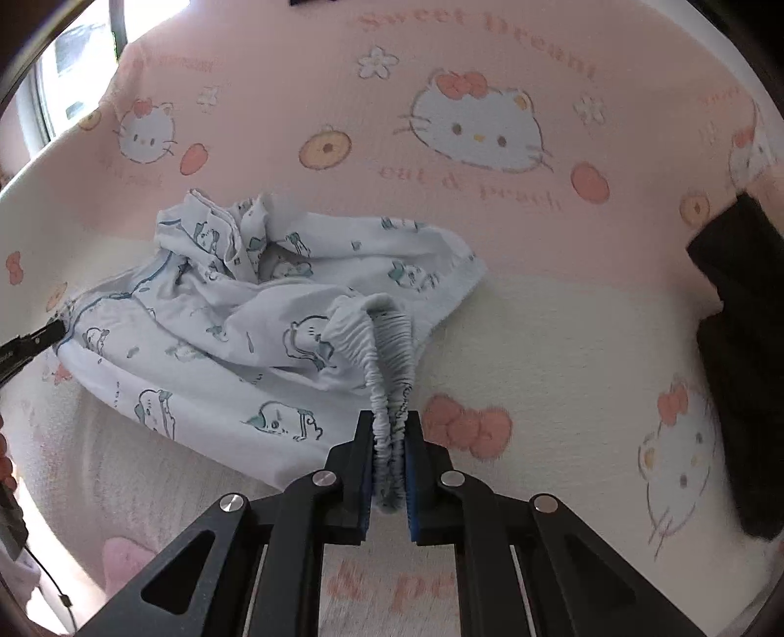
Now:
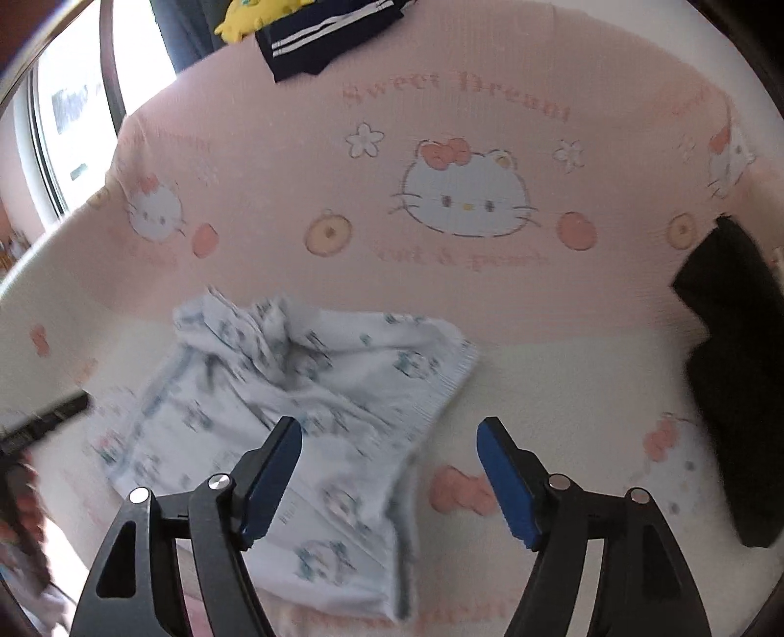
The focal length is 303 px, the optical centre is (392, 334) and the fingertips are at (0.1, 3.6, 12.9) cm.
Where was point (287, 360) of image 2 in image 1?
[264, 263]
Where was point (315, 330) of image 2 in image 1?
[300, 231]
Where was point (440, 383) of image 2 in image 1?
[439, 296]
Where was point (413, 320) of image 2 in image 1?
[414, 225]
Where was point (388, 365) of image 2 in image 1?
[379, 272]
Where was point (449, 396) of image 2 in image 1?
[448, 310]
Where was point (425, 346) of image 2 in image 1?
[423, 257]
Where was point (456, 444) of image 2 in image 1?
[453, 370]
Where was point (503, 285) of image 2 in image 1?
[512, 215]
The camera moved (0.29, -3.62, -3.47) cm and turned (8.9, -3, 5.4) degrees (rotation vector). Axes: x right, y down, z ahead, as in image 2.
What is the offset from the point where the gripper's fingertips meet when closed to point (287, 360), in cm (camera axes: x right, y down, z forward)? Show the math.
Same point in image 1: (264, 263)
Lens distortion: too large to triangulate
Depth ≈ 26.9 cm
Right of the camera ≈ -9.7 cm
Down from the camera ≈ 2.5 cm
From the fingertips = (right, down, depth) − fingertips = (-9.7, 2.5, 26.9) − (0.1, 3.6, 12.9) = (-9.8, -1.1, 14.0) cm
Between the fingers? no
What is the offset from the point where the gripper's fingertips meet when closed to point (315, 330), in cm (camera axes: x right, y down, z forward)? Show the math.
Same point in image 1: (300, 231)
Lens distortion: too large to triangulate
Depth ≈ 27.9 cm
Right of the camera = (x − centre x) × depth ÷ focal length = (315 − 392) × 27.9 ÷ 303 = -7.1 cm
Down from the camera = (y − centre y) × depth ÷ focal length = (330 − 334) × 27.9 ÷ 303 = -0.4 cm
From the fingertips = (right, down, depth) − fingertips = (-7.1, -0.4, 27.9) − (0.1, 3.6, 12.9) = (-7.2, -4.0, 15.0) cm
Between the fingers? no
